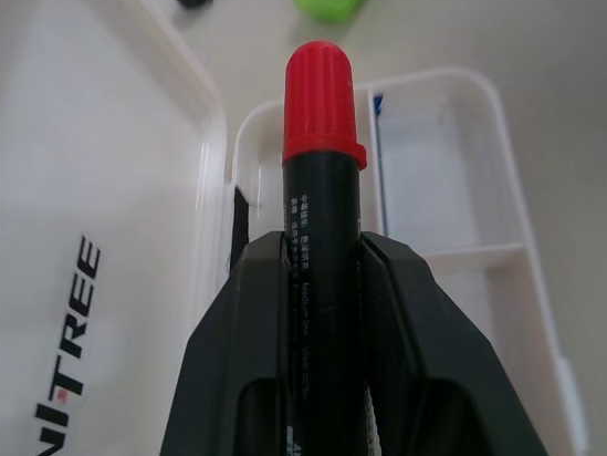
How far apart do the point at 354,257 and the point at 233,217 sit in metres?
0.08

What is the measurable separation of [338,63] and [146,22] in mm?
69

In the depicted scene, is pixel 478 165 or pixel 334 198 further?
pixel 478 165

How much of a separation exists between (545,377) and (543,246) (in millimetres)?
37

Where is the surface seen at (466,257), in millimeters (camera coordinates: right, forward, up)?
(47, 128, -9)

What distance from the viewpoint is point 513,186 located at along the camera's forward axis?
0.13 metres

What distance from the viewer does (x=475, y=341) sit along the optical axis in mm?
64

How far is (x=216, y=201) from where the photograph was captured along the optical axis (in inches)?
6.35

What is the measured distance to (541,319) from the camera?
0.12 m

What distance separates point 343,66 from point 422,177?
0.06 meters

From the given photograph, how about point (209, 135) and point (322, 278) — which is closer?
point (322, 278)

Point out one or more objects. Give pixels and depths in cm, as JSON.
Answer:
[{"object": "red marker", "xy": [320, 230], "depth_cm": 9.1}]

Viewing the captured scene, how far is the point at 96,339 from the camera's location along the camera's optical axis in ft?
0.35

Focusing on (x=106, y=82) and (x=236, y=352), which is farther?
(x=106, y=82)

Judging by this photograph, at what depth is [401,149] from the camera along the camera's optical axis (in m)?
0.16

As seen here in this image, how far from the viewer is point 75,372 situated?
99 millimetres

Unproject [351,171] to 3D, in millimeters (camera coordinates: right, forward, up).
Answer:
(11, 98, 13)

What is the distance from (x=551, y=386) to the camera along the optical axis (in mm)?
111
